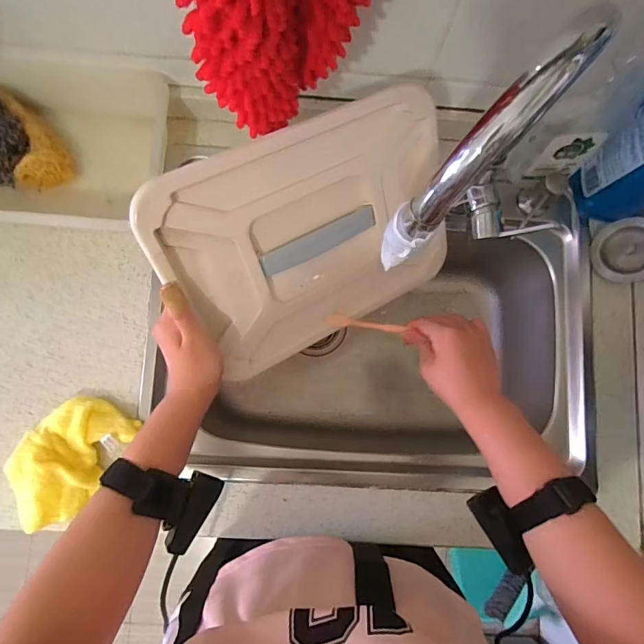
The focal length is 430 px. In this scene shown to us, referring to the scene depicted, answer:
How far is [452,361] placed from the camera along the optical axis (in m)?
0.416

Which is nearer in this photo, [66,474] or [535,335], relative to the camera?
[66,474]

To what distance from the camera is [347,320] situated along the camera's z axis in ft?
1.585

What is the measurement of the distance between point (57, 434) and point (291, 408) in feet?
1.109

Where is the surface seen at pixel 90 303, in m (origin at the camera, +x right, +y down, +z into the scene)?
(-0.290, -0.023, 0.545)

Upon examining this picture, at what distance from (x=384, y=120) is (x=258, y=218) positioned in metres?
0.150

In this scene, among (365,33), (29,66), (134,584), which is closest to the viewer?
(134,584)

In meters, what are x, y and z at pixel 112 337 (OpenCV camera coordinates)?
(-0.262, 0.019, 0.541)

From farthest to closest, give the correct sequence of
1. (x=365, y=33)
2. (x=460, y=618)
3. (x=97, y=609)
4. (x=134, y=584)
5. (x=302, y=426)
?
(x=302, y=426), (x=365, y=33), (x=460, y=618), (x=134, y=584), (x=97, y=609)

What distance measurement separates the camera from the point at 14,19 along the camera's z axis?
0.457m

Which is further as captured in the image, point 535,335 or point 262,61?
point 535,335

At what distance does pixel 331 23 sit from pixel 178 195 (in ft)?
0.573

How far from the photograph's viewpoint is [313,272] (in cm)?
44.5

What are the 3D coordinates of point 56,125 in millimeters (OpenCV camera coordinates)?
(-343, -254, 567)

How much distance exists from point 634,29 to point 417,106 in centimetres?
19.5

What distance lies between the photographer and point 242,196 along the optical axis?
38.6 cm

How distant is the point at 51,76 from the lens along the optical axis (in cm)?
52.1

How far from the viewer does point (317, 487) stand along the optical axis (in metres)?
0.521

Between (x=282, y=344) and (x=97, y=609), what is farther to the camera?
(x=282, y=344)

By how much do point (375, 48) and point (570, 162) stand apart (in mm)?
278

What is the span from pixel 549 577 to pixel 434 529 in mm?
206

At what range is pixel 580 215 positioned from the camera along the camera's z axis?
578mm

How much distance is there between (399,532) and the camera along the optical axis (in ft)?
1.717
